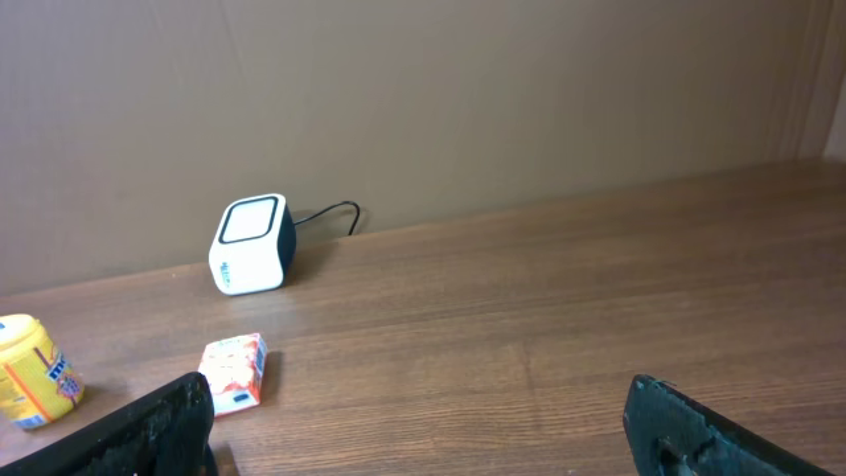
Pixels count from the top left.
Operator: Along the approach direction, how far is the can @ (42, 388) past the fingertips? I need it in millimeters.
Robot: ~213 mm.
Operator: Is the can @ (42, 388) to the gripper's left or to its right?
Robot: Left.
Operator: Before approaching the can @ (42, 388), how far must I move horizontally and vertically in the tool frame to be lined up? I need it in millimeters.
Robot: 335 mm to the left, then 207 mm down.
